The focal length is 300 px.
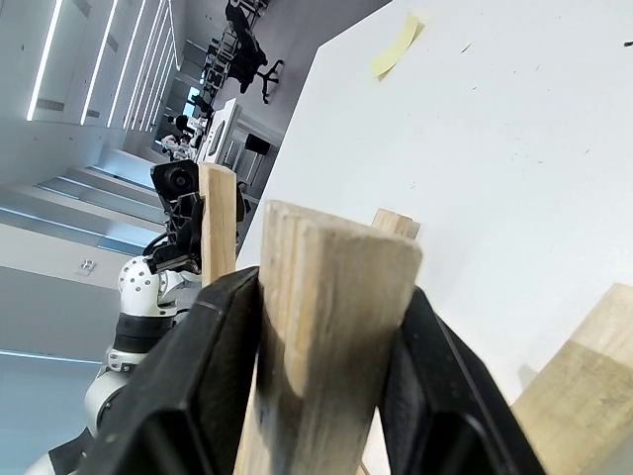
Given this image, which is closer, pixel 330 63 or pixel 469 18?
pixel 469 18

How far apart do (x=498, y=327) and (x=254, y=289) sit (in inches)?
6.94

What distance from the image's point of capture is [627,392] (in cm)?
11.6

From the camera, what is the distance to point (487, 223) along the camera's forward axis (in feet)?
0.716

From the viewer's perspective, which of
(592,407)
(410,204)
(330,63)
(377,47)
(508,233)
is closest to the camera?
(592,407)

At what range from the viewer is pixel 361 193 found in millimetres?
375

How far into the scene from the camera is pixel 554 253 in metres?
0.175

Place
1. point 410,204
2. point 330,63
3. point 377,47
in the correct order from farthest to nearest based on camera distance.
point 330,63
point 377,47
point 410,204

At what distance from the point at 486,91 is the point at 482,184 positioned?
89 millimetres

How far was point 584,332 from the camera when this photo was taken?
138 millimetres

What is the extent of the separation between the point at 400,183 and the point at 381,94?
16.4 centimetres

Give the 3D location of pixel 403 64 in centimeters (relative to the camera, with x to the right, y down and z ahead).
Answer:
(11.0, -23.7, 37.5)

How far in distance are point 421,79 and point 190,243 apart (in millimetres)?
310

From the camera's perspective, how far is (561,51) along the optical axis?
0.682ft

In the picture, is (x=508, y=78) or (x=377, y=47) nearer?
(x=508, y=78)

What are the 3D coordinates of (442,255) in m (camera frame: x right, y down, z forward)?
(0.102, 0.001, 0.240)

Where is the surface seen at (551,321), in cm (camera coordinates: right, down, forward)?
(13.1, 3.7, 16.7)

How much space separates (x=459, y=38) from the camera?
0.299 meters

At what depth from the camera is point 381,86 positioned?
1.334ft

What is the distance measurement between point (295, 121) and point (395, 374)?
0.711 meters

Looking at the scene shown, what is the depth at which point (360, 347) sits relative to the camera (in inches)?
2.76

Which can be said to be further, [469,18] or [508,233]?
[469,18]

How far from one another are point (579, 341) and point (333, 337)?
0.456 ft
